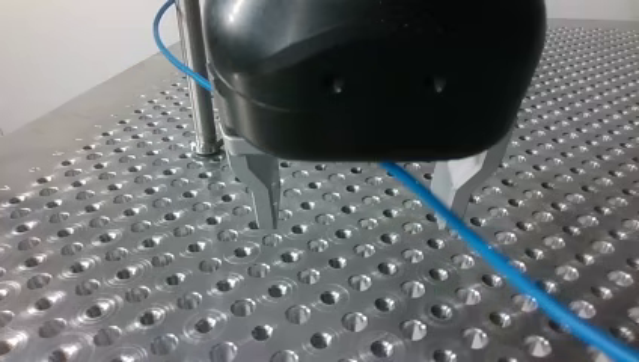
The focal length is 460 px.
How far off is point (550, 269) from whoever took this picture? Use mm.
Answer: I'd say 184 mm.
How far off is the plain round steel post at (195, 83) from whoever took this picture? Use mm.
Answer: I'd say 247 mm.
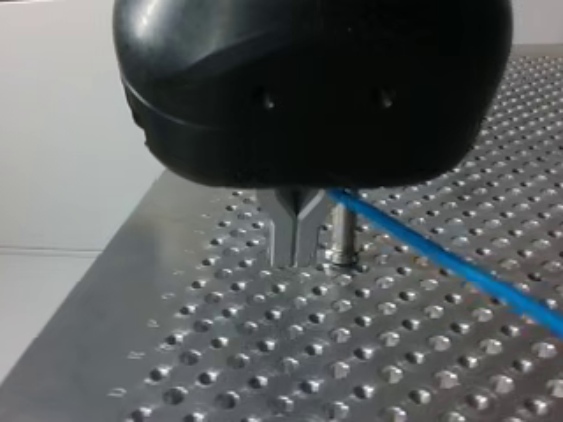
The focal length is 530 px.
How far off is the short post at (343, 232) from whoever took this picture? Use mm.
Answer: I'd say 266 mm.
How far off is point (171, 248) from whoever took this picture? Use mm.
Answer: I'd say 291 mm.
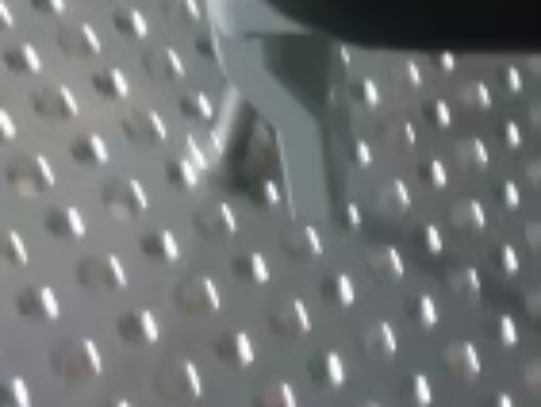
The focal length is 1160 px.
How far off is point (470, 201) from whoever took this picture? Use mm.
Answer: I'd say 289 mm.
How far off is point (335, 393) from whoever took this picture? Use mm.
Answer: I'd say 253 mm.
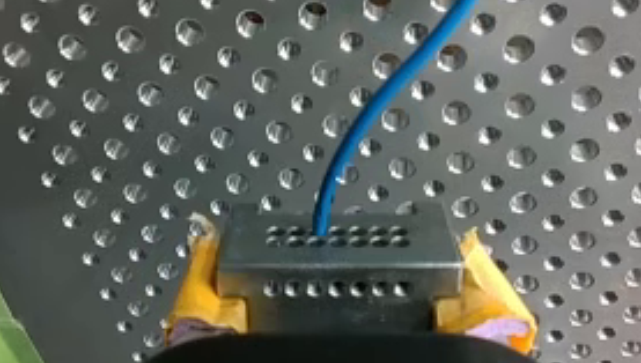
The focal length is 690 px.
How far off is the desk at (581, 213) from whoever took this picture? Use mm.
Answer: I'd say 249 mm.
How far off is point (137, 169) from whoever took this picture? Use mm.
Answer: I'd say 257 mm.
